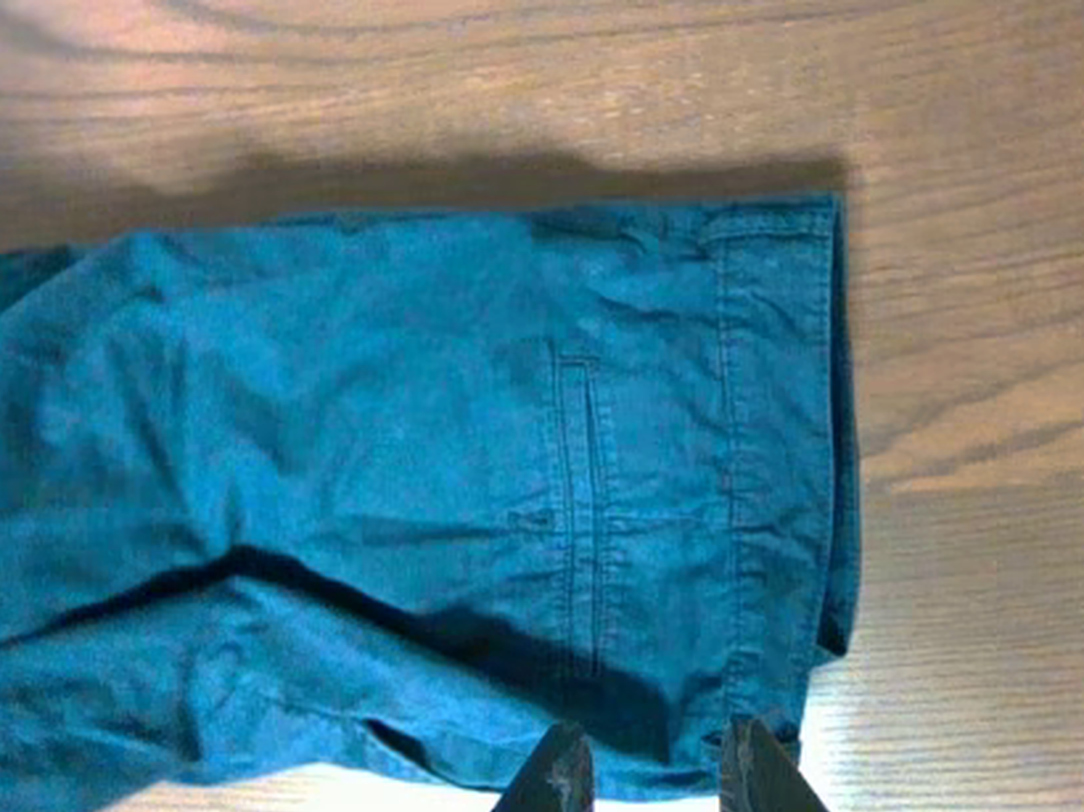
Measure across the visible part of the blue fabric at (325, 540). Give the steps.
Real size ≈ 23.7 cm
Edges: (290, 219), (350, 766)
Apparent size = √((350 − 290)² + (766 − 219)²) = 550 px
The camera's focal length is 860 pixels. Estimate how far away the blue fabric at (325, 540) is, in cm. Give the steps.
Distance from the camera = focal length × real size / apparent size = 860 × 23.7 / 550 = 37.1 cm
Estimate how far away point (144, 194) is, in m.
0.387
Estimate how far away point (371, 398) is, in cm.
35.7
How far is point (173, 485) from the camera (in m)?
0.360
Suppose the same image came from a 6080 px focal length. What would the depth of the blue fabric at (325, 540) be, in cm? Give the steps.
Distance from the camera = focal length × real size / apparent size = 6080 × 23.7 / 550 = 262.0 cm
